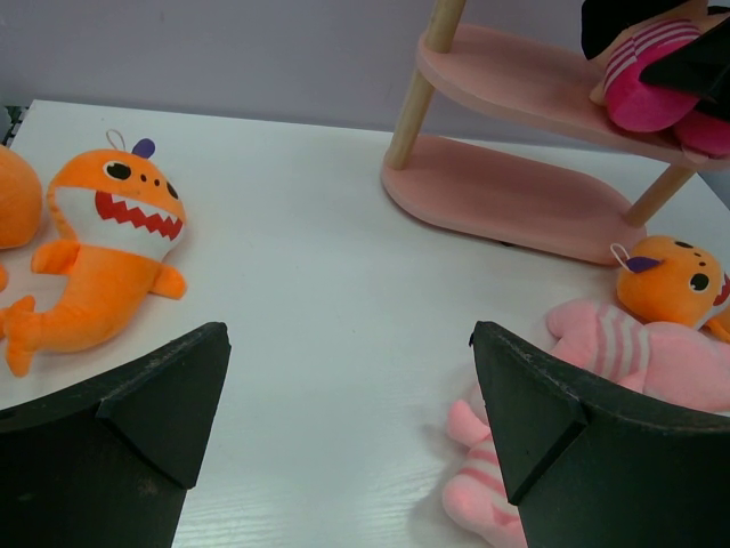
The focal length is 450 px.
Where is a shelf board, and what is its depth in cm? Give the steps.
Pixel: (470, 188)
Opposite edges: (384, 167), (646, 233)
Size in pixels = sqrt((646 - 384)**2 + (233 - 167)**2) = 270 px
Real size ~ 39.1 cm
Distance from the camera = focal length * real size / size in pixels = 450 * 39.1 / 270 = 65.2 cm
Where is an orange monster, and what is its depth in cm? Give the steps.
Pixel: (118, 214)
Opposite edges: (49, 189), (118, 332)
Size in pixels = sqrt((118 - 49)**2 + (332 - 189)**2) = 159 px
Real size ~ 14.2 cm
Distance from the camera = focal length * real size / size in pixels = 450 * 14.2 / 159 = 40.2 cm
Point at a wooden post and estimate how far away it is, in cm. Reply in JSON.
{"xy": [404, 128], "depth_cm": 56.0}
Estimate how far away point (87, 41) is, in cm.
54.2
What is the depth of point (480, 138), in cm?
75.8
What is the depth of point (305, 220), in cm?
55.2
